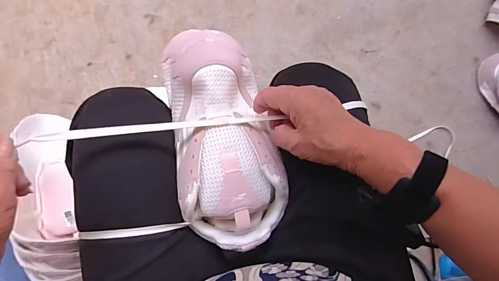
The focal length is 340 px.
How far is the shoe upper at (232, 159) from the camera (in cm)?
37.7
